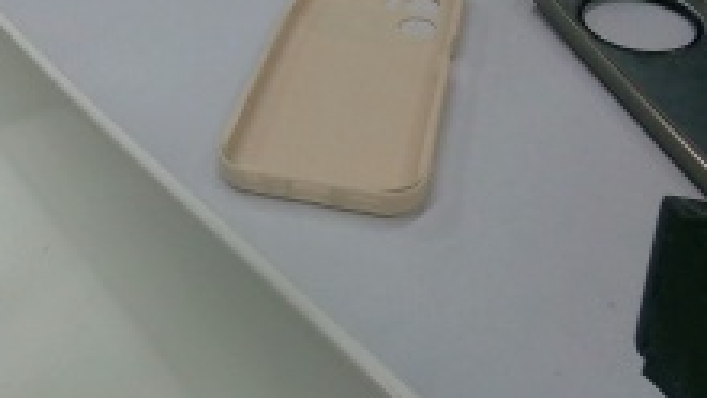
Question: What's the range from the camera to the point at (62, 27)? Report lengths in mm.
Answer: about 344 mm

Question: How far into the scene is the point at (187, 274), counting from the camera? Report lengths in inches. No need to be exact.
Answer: about 6 in

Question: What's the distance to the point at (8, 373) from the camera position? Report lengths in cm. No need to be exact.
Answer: about 20 cm

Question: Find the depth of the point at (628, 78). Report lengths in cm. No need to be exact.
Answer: about 32 cm

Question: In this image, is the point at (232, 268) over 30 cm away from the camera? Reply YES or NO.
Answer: NO

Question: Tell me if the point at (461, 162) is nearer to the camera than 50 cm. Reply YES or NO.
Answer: YES

